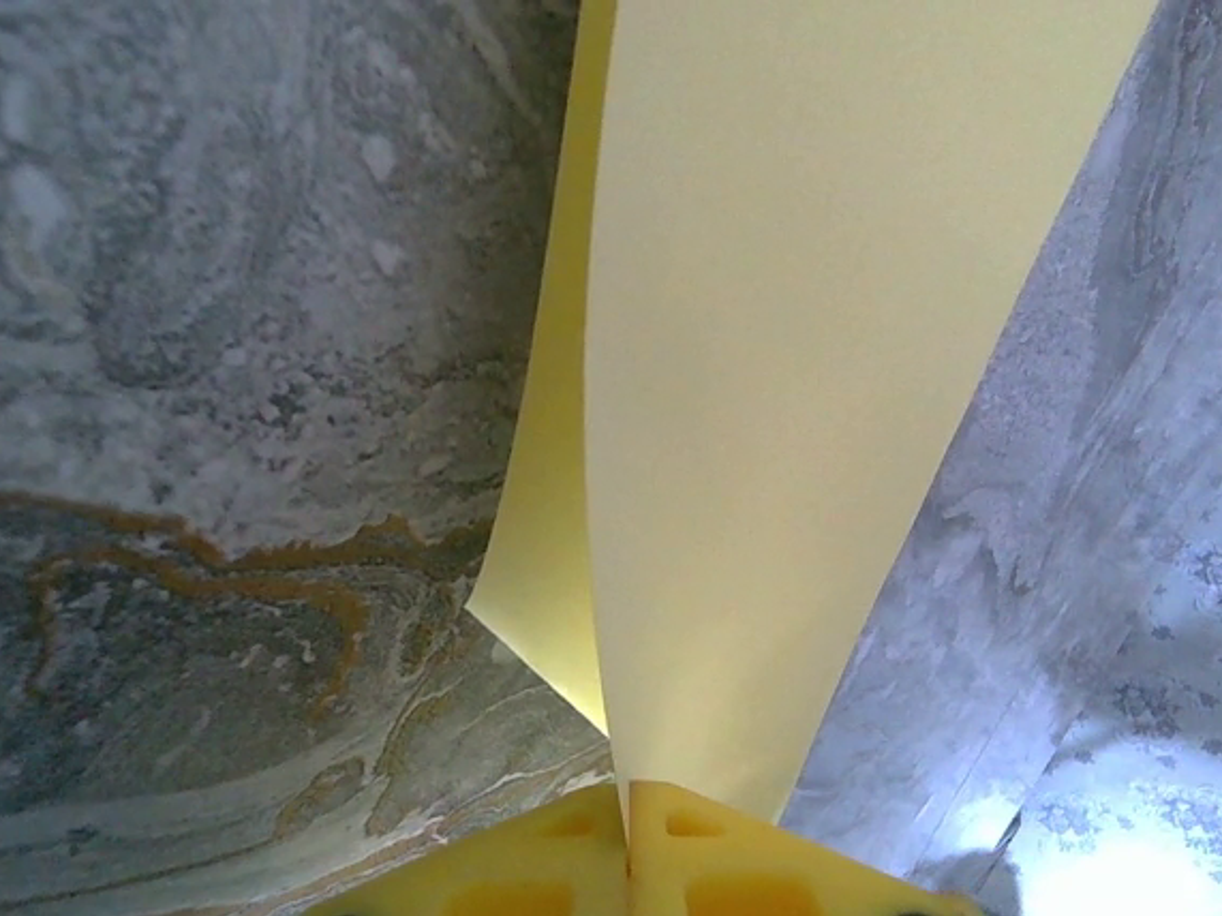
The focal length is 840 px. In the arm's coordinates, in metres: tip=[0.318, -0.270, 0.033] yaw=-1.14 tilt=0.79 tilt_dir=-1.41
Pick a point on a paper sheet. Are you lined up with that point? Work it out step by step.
Paper sheet: pixel (831, 180)
Where the gripper would land, going straight down: (518, 735)
Error right in the image ~ 0.041 m
Error up in the image ~ 0.059 m
Image right, in the arm's axes = (cos(yaw), sin(yaw)) = (cos(-1.14), sin(-1.14)) = (0.418, -0.909)
Image up, in the arm's axes = (-sin(yaw), cos(yaw)) = (0.909, 0.418)
Move = error right * image right + error up * image up = 0.041 * (0.418, -0.909) + 0.059 * (0.909, 0.418) = (0.071, -0.013) m
Goal = tip + move = (0.318, -0.270) + (0.071, -0.013) = (0.389, -0.283) m
Length of the move = sqrt(0.071**2 + (-0.013)**2) = 0.072 m
Lined up (within 0.02 m)? 0.072 >= 0.02, so no
